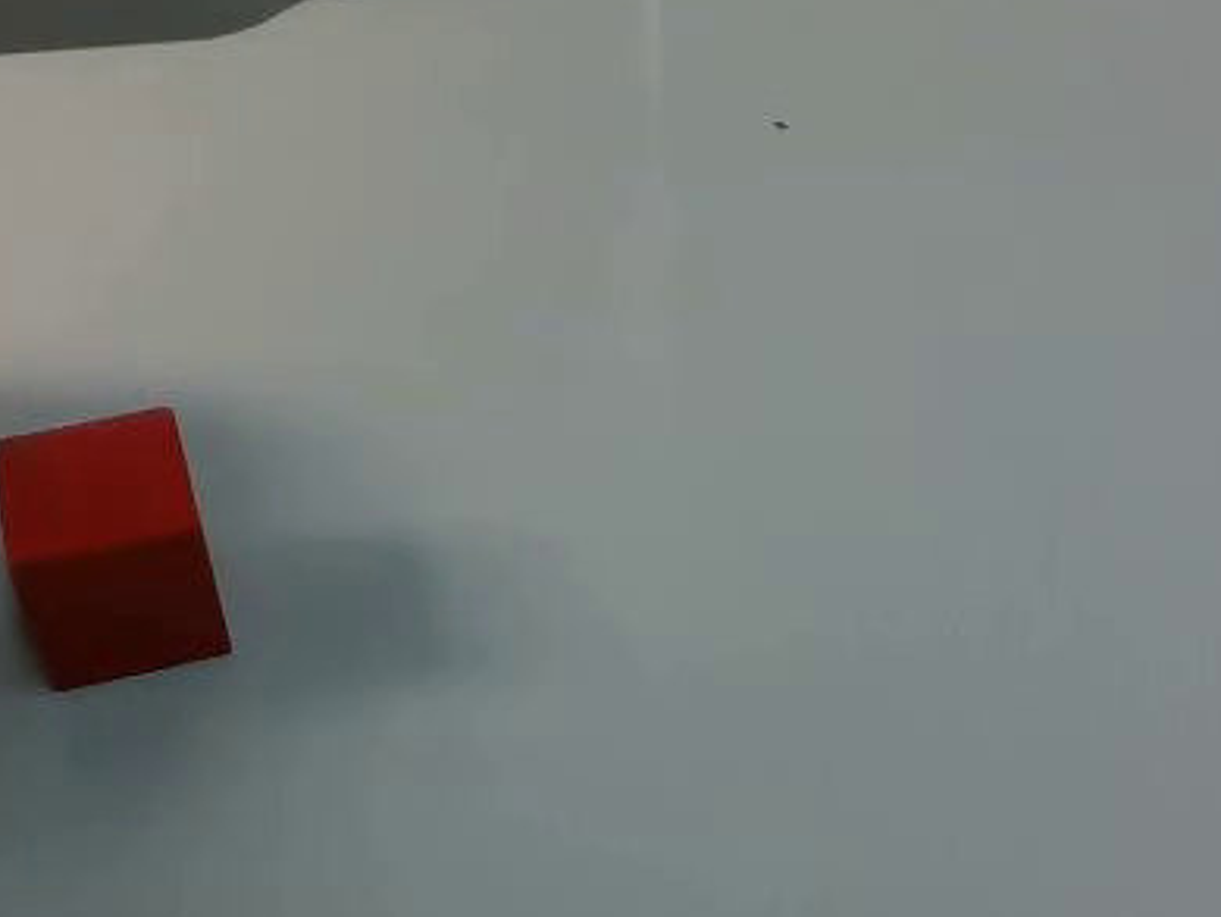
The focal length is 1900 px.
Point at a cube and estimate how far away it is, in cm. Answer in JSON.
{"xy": [111, 543], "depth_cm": 47.9}
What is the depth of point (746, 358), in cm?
59.1
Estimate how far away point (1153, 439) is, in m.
0.56
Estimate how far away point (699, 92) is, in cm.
69.7
